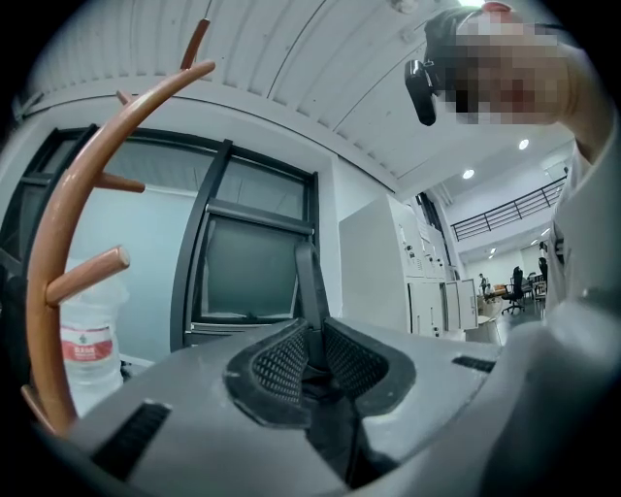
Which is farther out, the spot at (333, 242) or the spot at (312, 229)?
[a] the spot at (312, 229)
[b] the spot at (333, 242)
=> [a] the spot at (312, 229)
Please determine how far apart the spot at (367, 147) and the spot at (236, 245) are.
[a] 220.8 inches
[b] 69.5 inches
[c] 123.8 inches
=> [b] 69.5 inches
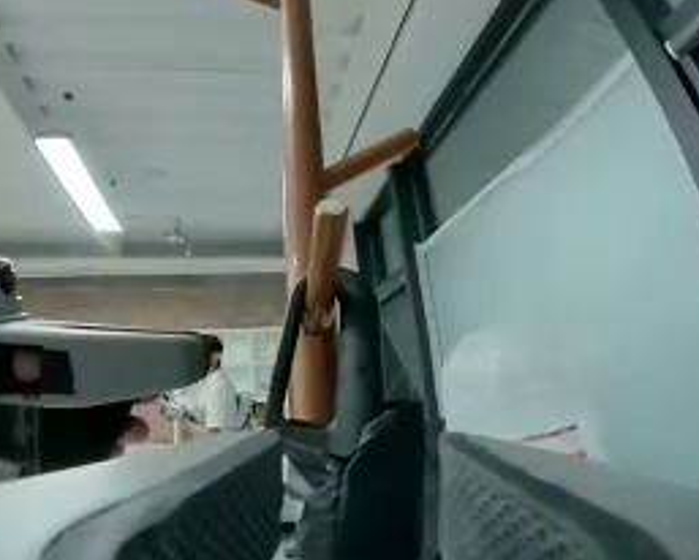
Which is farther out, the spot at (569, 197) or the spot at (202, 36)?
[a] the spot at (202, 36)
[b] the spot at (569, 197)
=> [a] the spot at (202, 36)
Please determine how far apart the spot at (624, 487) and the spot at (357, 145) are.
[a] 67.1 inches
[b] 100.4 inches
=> [b] 100.4 inches
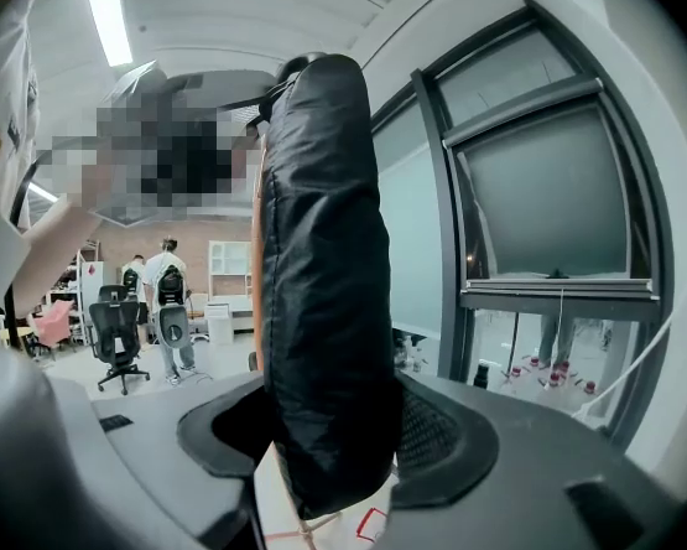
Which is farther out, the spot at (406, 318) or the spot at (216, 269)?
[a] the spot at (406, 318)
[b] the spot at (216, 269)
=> [b] the spot at (216, 269)
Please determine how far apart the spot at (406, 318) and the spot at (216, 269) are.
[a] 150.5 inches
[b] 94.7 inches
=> [a] 150.5 inches
